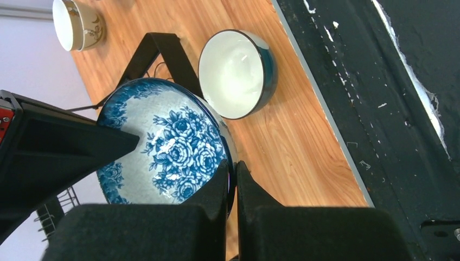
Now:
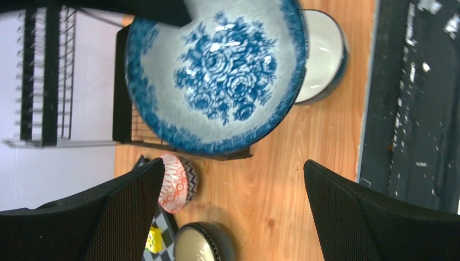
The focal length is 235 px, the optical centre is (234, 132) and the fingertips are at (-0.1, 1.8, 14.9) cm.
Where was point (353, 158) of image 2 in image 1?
[327, 130]
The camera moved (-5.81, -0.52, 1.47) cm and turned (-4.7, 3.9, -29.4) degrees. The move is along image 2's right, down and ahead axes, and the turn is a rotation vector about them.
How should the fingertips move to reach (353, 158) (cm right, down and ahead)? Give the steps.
Match in image 1: (327, 130)
Lens distortion: small
With the camera's turn undone = (327, 130) rotated by (4.7, -3.9, 29.4) degrees = (303, 153)
Disparity in x = 303 − 353 = -50 px
Pixels from centre = 303 − 234 = 69 px
Depth = (focal length × move right − pixels from centre × move ahead) / disparity = (235 × (-5.81) − 69 × 1.47) / (-50) = (-1365.35 − 101.43) / (-50) = -1466.78 / (-50) = 29.3 cm
Right of the camera ≈ 15.0 cm
Down from the camera ≈ 3.2 cm
From the fingertips = (right, down, depth) − fingertips = (15.0, 3.2, 29.3) − (-0.1, 1.8, 14.9) = (15.1, 1.4, 14.4) cm
Is that point where the fingertips would close? no
